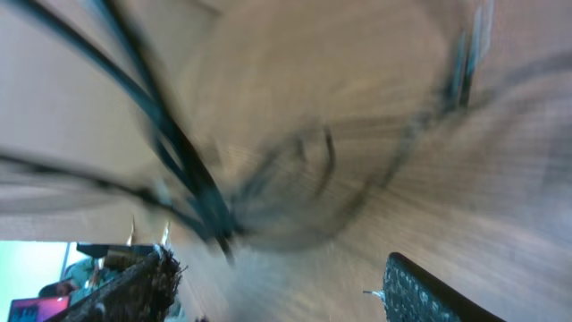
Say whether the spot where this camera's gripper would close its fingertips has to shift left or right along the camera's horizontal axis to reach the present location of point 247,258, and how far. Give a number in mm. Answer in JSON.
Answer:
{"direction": "left", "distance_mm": 63}

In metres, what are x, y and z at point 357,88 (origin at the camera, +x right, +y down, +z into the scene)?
(0.092, -0.088, 0.358)

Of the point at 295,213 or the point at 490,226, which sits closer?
the point at 490,226

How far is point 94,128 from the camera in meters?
0.800

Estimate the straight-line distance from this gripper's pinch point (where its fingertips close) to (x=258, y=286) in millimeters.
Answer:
399

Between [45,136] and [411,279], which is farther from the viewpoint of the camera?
[45,136]

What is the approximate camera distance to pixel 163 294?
0.081m

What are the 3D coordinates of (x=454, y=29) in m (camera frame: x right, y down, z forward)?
(0.161, -0.123, 0.270)

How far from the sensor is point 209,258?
620 mm

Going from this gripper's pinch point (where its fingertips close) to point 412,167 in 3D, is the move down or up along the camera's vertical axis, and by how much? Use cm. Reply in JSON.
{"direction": "up", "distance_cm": 2.7}

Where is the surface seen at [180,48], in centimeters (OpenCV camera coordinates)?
(-31.9, -34.1, 88.8)

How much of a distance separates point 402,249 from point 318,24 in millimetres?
348

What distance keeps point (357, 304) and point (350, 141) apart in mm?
181

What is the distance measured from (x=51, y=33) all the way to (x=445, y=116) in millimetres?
906

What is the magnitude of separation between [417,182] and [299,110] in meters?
0.224

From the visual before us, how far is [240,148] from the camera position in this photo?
0.593 m

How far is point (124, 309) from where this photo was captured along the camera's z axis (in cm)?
6.4

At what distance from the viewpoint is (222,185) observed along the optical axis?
0.634m

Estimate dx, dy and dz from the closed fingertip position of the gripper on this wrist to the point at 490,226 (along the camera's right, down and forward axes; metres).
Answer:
(0.158, 0.017, 0.125)

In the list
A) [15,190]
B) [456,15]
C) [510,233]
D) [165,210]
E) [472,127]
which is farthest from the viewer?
[165,210]

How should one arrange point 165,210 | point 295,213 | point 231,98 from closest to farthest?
point 295,213
point 231,98
point 165,210

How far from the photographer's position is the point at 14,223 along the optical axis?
2.422ft

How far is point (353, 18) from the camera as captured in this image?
1.268 ft

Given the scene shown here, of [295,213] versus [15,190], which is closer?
[295,213]

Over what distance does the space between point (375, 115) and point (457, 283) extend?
0.594 feet

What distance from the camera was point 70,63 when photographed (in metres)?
0.751

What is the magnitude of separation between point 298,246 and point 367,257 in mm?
117
